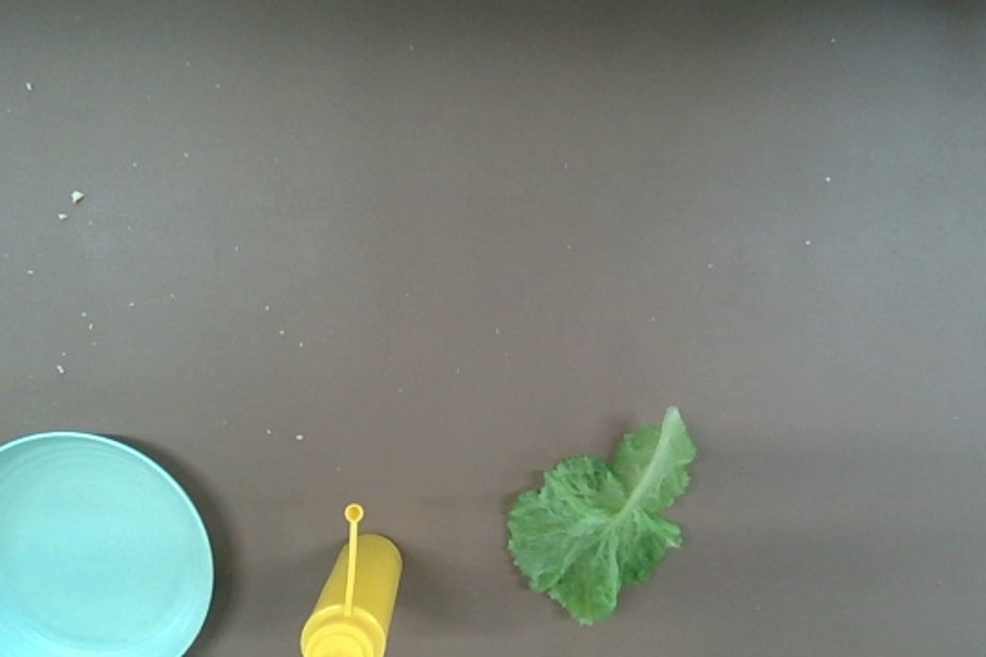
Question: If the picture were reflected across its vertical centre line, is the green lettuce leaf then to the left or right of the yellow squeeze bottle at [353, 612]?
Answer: left

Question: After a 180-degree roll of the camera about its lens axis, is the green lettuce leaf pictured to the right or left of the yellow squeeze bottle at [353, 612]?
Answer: left

